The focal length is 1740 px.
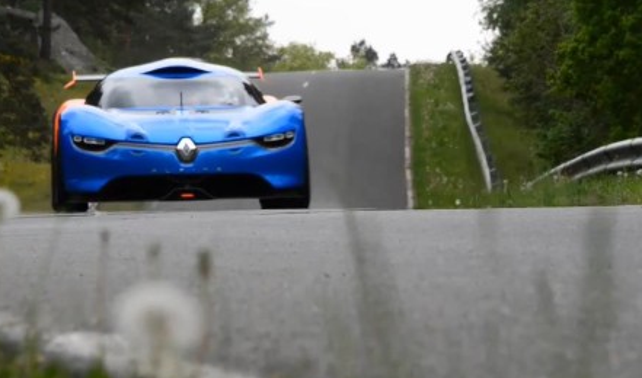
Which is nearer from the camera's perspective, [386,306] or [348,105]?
[386,306]

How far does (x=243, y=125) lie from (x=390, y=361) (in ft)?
32.5

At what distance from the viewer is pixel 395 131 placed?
41.0 metres

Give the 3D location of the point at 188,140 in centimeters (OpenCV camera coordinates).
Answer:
(-102, -38, 1340)

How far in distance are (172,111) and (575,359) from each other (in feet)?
34.1

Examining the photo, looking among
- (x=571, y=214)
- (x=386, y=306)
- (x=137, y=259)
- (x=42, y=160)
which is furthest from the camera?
(x=42, y=160)

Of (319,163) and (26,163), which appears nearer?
(319,163)

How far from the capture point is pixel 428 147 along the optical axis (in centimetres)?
3799

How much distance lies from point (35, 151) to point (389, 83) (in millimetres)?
13447

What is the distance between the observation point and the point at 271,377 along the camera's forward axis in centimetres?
378

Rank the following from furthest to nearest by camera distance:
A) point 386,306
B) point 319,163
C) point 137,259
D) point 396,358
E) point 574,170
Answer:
point 319,163, point 574,170, point 137,259, point 386,306, point 396,358

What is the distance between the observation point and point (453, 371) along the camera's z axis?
12.3 ft

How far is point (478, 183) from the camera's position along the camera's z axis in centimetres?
3322

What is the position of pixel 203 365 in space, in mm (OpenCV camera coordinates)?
(-262, 394, 3869)

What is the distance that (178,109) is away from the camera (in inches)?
552

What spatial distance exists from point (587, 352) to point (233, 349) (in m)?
0.83

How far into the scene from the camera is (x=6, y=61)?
39.5m

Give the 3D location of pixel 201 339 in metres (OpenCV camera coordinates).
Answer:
(-0.29, 0.36, 4.17)

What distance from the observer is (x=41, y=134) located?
132ft

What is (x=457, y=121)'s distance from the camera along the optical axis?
4182cm

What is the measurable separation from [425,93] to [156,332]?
4570cm

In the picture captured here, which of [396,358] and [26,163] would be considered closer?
[396,358]

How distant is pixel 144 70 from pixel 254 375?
11.4 m
